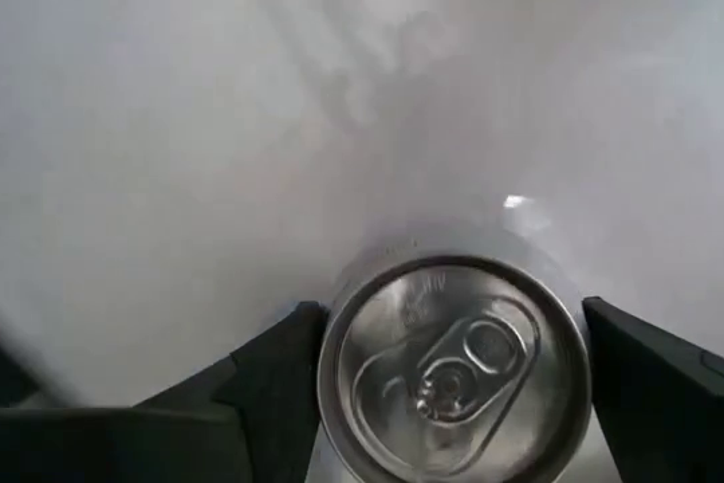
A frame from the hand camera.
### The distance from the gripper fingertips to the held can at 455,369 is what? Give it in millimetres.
approx 16 millimetres

